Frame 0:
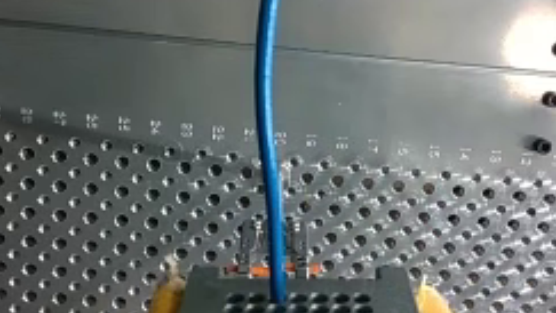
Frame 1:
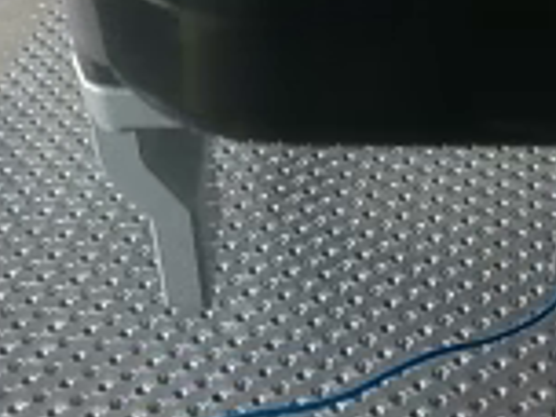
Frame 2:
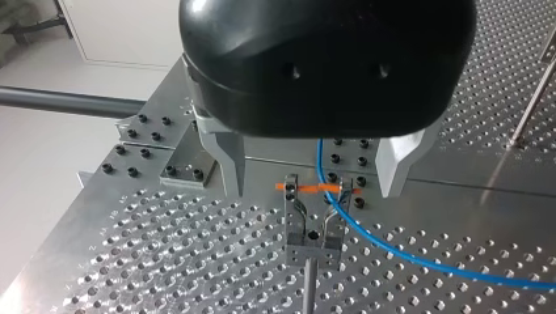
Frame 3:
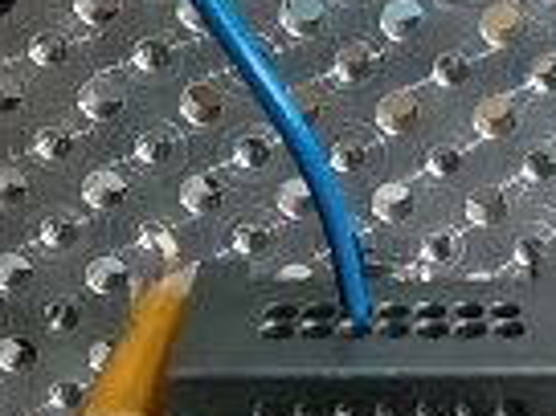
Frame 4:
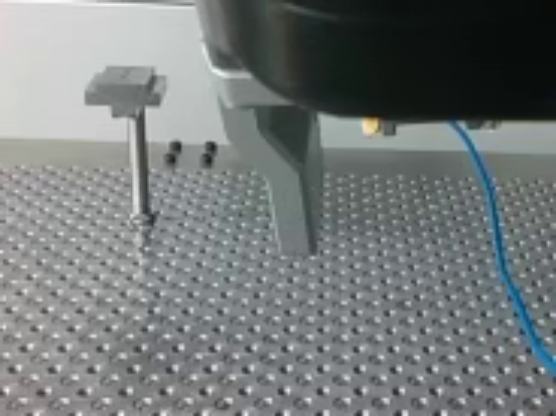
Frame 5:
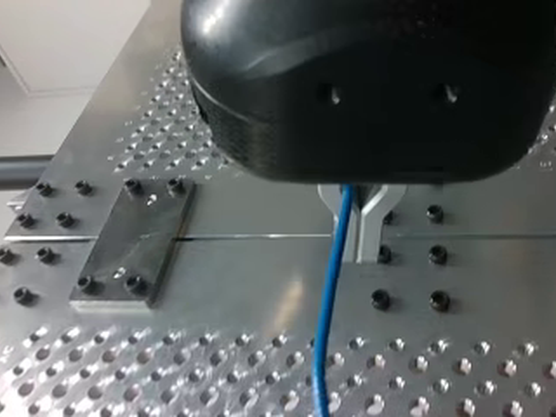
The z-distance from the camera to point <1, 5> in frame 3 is 25.6 centimeters.
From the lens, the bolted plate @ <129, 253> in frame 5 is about 33.0 centimeters away.
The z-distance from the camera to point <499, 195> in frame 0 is 45.1 centimeters.
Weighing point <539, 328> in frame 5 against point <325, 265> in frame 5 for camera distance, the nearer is point <539, 328> in frame 5.
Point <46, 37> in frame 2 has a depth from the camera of 213.3 centimeters.
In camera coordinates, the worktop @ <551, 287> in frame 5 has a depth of 25.9 centimeters.
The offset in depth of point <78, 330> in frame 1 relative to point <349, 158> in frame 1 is -12.1 centimeters.
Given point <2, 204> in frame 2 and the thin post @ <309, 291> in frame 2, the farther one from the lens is point <2, 204> in frame 2.
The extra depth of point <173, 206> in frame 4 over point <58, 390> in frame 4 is 21.0 centimeters.
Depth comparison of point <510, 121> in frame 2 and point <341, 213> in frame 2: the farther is point <510, 121> in frame 2.
